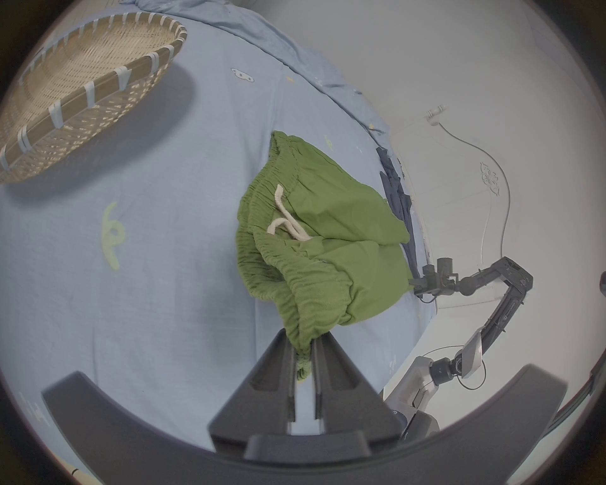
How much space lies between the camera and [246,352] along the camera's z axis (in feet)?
0.42

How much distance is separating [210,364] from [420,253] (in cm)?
93.7

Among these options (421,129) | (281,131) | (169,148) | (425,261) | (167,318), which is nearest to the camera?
(167,318)

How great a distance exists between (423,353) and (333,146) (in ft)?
2.67

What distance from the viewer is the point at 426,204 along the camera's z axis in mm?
898

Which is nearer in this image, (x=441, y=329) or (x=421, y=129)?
(x=441, y=329)

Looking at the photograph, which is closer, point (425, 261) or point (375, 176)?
point (375, 176)

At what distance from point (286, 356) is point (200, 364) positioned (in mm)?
95

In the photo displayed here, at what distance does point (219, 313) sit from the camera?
0.12 meters

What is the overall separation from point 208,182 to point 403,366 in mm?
680

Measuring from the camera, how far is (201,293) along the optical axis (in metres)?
0.12

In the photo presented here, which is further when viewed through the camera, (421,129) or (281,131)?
(421,129)

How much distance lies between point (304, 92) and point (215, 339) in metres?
0.56

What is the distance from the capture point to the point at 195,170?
0.14m

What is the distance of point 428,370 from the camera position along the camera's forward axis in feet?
1.15

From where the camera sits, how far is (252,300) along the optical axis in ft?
0.48

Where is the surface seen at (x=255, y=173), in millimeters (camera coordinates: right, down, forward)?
(-57, -83, 186)

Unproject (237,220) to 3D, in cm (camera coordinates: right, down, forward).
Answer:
(-6.6, -2.3, 15.8)

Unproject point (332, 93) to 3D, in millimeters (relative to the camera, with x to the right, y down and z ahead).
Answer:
(109, -555, 476)

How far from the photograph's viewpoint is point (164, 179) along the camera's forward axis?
115 mm

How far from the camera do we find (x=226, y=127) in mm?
170

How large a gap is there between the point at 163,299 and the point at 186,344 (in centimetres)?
3.9

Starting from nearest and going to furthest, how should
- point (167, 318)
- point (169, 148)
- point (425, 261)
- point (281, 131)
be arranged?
point (167, 318), point (169, 148), point (281, 131), point (425, 261)
